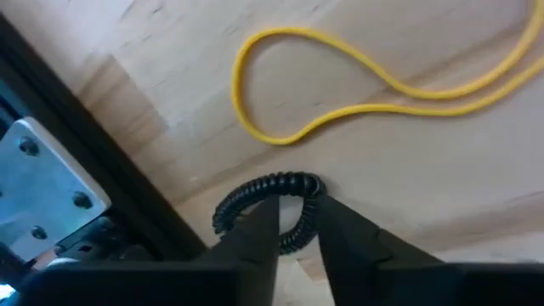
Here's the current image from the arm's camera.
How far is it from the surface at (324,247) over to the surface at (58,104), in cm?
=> Approx. 12 cm
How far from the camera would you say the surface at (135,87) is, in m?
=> Approx. 0.11 m
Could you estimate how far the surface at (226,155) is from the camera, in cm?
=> Approx. 11 cm
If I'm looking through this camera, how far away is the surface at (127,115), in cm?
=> Approx. 12 cm
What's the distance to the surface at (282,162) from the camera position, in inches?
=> Approx. 4 in
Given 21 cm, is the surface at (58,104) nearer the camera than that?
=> Yes
